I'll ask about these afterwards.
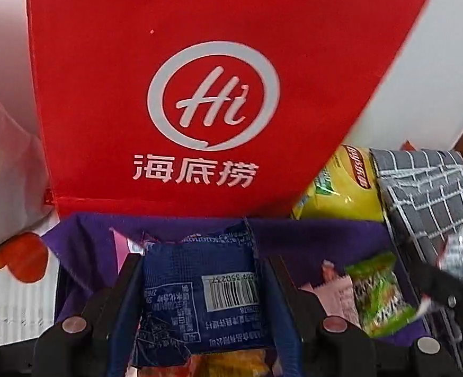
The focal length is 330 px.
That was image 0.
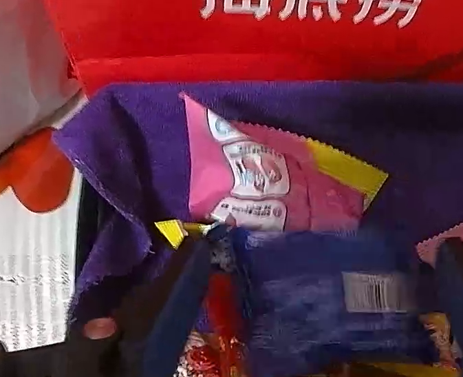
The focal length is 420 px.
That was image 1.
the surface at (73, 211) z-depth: 21 centimetres
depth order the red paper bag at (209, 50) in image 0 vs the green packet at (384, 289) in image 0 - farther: the green packet
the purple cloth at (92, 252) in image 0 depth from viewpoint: 25 centimetres
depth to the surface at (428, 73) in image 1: 20 centimetres
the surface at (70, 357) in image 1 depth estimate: 8 centimetres
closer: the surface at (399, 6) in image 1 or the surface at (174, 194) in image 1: the surface at (399, 6) in image 1
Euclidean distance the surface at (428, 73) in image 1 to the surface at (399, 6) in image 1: 6 centimetres
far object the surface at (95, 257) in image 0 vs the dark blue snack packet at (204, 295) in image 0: the surface at (95, 257) in image 0
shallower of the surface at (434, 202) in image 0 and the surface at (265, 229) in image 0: the surface at (265, 229) in image 0
